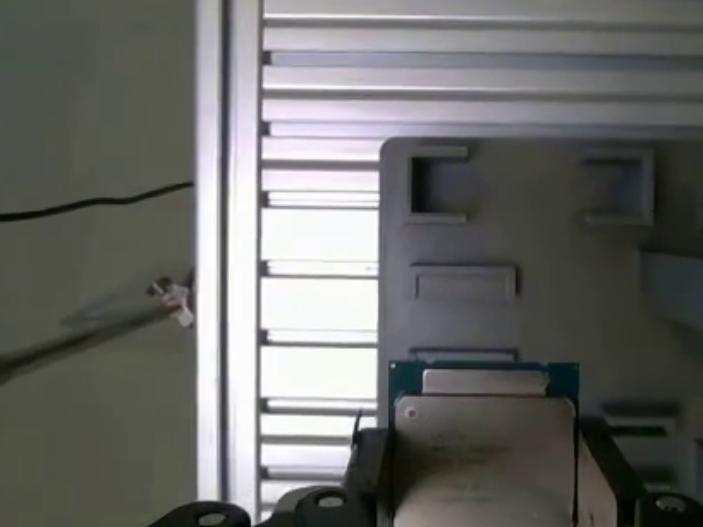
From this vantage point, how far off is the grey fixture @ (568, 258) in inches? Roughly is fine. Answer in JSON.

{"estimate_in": 14}

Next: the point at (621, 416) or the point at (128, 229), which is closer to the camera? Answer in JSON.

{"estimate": "point at (621, 416)"}

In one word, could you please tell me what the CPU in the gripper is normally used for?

Computing

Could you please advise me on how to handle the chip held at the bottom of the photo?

Hold it gently by its edges and avoid touching its electrical contacts.

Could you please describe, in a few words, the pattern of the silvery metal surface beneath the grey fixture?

Parallel horizontal slats with gaps

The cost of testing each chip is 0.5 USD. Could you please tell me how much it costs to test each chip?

It costs 0.5 USD to test each chip.

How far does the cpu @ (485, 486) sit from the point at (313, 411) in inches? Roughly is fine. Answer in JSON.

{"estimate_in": 10}

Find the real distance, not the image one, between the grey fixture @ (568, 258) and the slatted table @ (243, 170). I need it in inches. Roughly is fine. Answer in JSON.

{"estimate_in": 7}

